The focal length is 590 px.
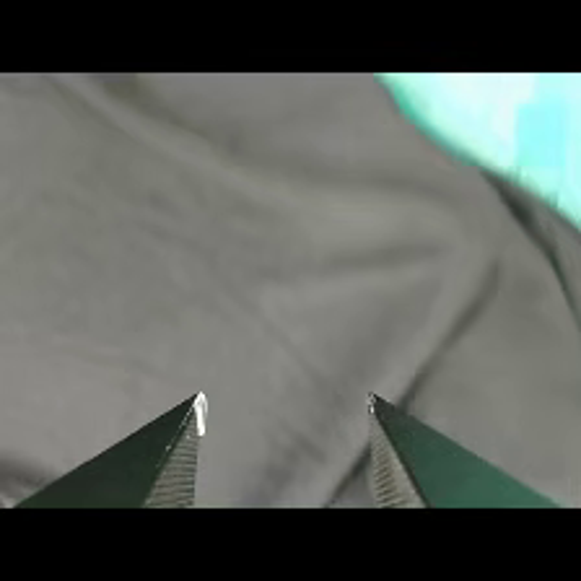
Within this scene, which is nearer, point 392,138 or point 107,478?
point 107,478

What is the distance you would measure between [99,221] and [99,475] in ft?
0.842

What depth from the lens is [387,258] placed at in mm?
293

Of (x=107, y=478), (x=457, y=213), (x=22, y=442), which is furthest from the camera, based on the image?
(x=22, y=442)

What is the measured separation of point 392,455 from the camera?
0.447 ft

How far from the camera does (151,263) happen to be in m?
0.344

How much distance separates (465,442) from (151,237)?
20.3 centimetres

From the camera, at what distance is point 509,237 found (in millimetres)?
269

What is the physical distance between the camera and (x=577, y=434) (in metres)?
0.285

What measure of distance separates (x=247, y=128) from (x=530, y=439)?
0.686ft

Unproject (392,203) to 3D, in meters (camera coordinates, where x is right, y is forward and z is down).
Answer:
(0.067, 0.284, -0.057)

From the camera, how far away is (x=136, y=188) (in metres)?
0.333

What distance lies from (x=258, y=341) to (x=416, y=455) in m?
0.213

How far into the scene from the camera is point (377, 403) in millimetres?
155

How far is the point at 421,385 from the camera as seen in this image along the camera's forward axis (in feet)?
1.003

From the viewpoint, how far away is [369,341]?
0.309 m

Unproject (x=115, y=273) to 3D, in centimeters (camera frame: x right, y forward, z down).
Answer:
(-8.2, 35.5, -2.9)

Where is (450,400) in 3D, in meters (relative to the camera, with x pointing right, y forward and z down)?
(0.101, 0.303, 0.040)

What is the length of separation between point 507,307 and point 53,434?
30.1cm

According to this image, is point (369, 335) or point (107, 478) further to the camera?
point (369, 335)

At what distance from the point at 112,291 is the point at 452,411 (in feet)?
0.672

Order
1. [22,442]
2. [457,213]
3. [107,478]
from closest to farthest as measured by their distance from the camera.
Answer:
[107,478], [457,213], [22,442]
